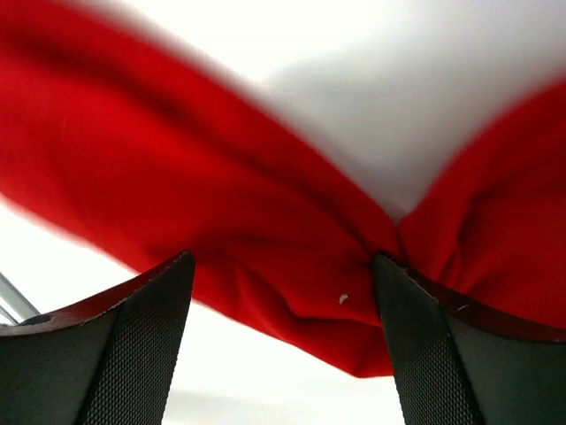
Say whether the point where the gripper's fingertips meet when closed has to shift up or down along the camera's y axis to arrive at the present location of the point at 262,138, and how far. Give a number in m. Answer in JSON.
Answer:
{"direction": "up", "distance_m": 0.046}

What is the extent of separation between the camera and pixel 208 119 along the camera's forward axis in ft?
0.43

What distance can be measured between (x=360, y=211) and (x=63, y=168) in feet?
0.45

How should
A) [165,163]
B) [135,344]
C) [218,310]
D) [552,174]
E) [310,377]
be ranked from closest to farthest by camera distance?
[135,344] → [552,174] → [165,163] → [218,310] → [310,377]

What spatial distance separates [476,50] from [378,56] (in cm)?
2.8

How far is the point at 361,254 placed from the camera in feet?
0.47

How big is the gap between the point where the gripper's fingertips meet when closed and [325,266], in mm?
18

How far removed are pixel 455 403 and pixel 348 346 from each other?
0.282 feet

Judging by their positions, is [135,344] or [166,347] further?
[166,347]

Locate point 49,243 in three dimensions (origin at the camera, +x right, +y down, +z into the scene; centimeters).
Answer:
(-15.1, 1.8, 21.7)

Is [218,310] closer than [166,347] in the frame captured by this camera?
No

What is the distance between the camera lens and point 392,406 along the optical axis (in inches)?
8.53

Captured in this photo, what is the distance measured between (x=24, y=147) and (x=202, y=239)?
0.09 metres

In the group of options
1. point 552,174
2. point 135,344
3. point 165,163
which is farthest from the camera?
point 165,163

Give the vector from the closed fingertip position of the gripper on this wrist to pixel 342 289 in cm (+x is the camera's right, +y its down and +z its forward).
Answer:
(2.5, 1.5, 0.0)

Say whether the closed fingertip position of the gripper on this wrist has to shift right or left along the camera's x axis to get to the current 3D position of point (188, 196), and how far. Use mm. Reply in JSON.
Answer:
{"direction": "left", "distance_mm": 42}

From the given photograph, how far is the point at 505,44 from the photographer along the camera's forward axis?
0.10 meters

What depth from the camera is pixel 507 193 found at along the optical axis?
0.12 metres

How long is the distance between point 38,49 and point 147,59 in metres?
0.05

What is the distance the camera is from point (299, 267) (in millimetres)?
151

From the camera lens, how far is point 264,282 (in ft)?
0.52

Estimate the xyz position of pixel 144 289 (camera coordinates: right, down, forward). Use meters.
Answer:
(-0.040, 0.021, 0.097)

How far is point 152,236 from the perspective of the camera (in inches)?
6.51

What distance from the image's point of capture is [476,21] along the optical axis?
9.7 cm

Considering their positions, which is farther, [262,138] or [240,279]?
[240,279]

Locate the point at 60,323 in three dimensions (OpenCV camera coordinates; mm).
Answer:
(-47, 22, 71)

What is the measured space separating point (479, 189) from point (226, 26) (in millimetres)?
102
